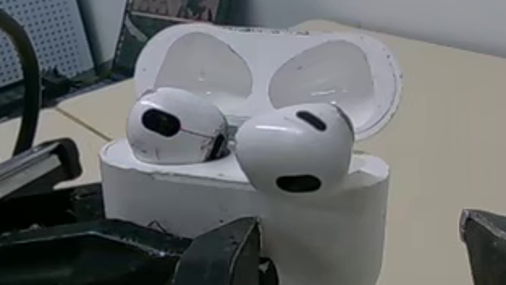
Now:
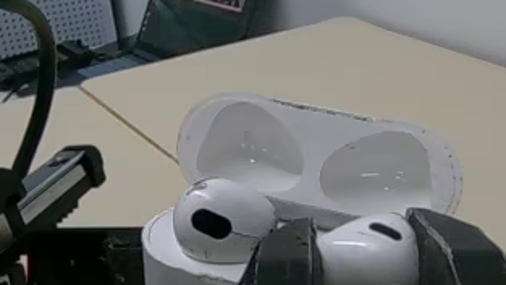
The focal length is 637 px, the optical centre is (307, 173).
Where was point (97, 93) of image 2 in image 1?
[75, 112]
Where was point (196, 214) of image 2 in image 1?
moved
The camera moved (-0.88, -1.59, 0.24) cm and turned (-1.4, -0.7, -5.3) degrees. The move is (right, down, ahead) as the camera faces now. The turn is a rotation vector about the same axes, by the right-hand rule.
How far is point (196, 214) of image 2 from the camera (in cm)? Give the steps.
In image 1: it moved, so can't triangulate
Depth by eye: about 11.0 cm
